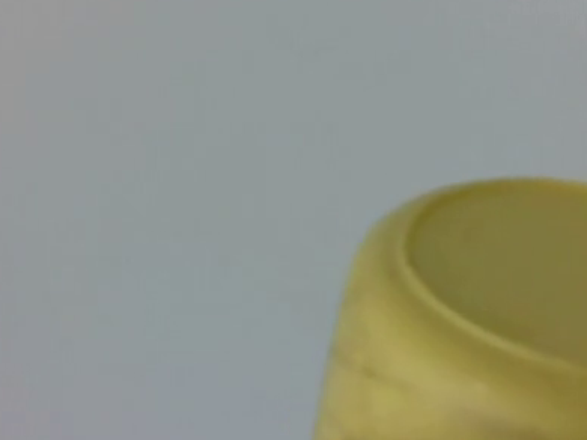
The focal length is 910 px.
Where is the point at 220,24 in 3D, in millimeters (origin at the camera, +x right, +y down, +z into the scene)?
(-40, -105, 500)

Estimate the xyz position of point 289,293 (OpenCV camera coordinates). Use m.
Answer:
(-0.002, 0.043, 0.534)

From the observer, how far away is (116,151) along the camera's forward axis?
21.05 inches

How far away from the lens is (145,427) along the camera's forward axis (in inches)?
23.01

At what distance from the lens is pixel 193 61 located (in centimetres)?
50.9

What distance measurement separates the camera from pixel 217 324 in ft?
1.81

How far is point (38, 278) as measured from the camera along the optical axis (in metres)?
0.57

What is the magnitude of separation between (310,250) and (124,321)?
0.435ft

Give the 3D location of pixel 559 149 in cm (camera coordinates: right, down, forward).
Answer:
(13.8, -3.6, 48.5)

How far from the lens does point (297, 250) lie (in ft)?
1.72

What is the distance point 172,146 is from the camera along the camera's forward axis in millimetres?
526

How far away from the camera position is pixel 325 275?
526 millimetres

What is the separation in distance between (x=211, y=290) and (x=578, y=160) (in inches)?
8.62

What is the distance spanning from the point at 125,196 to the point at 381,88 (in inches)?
6.48

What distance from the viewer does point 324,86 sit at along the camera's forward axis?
49.7cm

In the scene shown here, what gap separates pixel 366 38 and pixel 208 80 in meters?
0.09

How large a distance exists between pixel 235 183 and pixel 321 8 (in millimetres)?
107

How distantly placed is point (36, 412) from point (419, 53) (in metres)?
0.34
